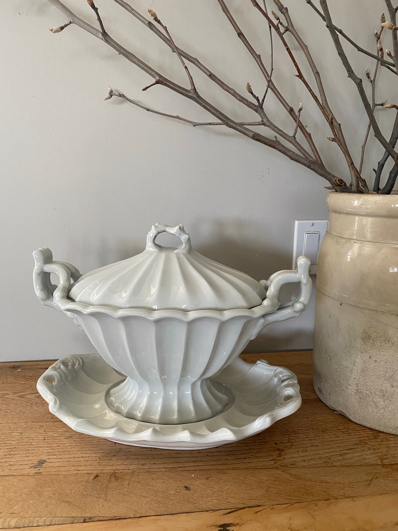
is the white ironstone tureen at (x=169, y=323) behind the white light switch plate at (x=308, y=240) depth-wise
Write 1 for yes and 0 for no.
0
How far is the tureen lid at (x=168, y=281) from me, looking through this camera (centimeters)? Use a full sentence.
The tureen lid at (x=168, y=281) sits 73.2 centimetres from the camera.
How far off is the spot at (x=327, y=287) from whoever took this picture (centimeters)? Use a full sentence.
From the viewpoint of this photo, the spot at (x=327, y=287) is 85.6 centimetres away.
Quick sanity check: the white oval underplate at (x=232, y=423) more than 180 centimetres out from the camera? Write 1 for yes and 0 for no.
0
Now find how far the tureen lid at (x=168, y=281) is from the white light switch plate at (x=308, y=240). Measure in centimeters. Use a full sentence.
Going straight from the white light switch plate at (x=308, y=240) to the tureen lid at (x=168, y=281) covers 38.4 centimetres.
Compute the depth of the spot at (x=91, y=24) in camera coordinates. Measure in centimeters. Use a full sentence.
Relative to the camera, the spot at (x=91, y=24) sits at a depth of 90.4 centimetres.
How far does the spot at (x=204, y=233) lie from the point of view of this shot (centimeters)? Use a full sentence.
The distance from the camera to the spot at (x=204, y=233) is 99.6 centimetres.
Looking at this photo, what's the depth of the spot at (x=220, y=57) (centimeters)? Use a full sentence.
Measured from the camera, the spot at (x=220, y=57) is 93.9 centimetres away.
